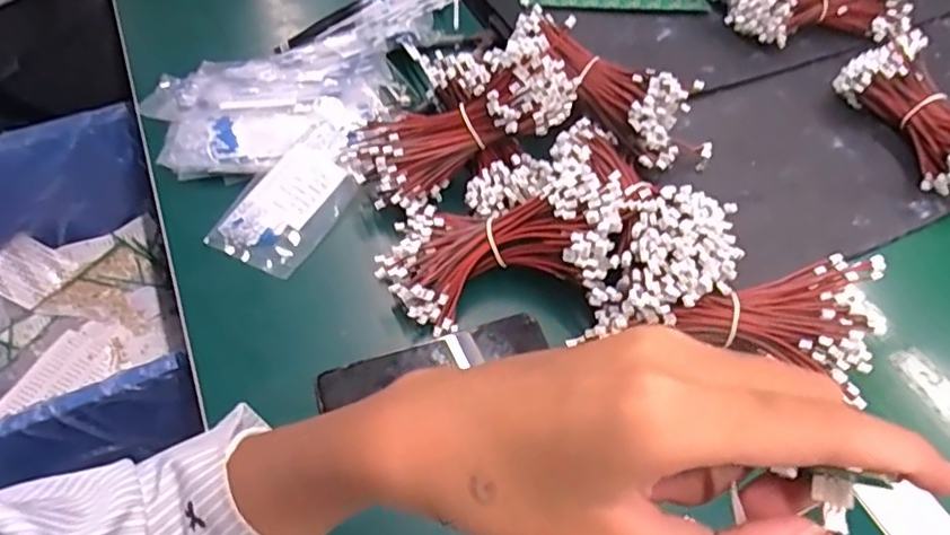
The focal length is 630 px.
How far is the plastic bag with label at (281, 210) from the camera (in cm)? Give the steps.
Edges: (343, 131), (239, 260)
Actual size ≈ 13.4 cm
Size in pixels = √((343 − 239)² + (260 − 131)²) = 166 px
Depth = focal length × actual size / size in pixels = 630 × 13.4 / 166 = 50.9 cm
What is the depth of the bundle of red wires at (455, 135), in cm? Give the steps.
Edges: (350, 170), (529, 93)
Actual size ≈ 15.3 cm
Size in pixels = √((529 − 350)² + (170 − 93)²) = 195 px
Depth = focal length × actual size / size in pixels = 630 × 15.3 / 195 = 49.4 cm
